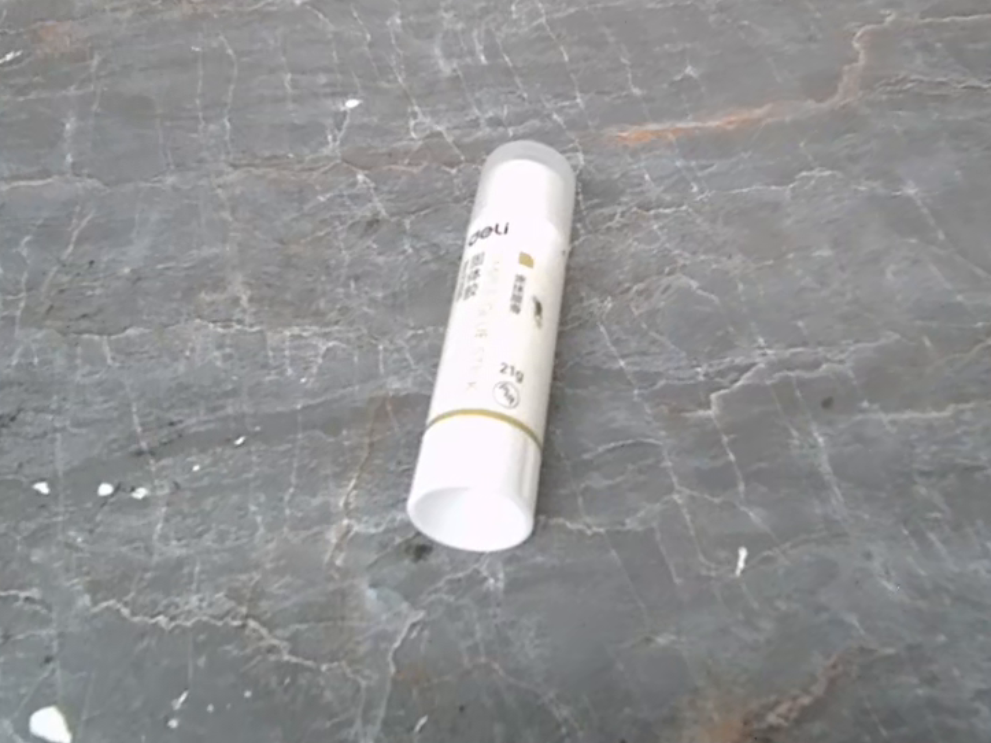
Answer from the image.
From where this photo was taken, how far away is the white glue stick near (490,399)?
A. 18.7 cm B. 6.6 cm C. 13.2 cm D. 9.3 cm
A
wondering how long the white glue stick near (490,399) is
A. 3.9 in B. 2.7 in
A
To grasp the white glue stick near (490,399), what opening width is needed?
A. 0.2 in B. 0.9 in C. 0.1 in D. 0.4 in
B
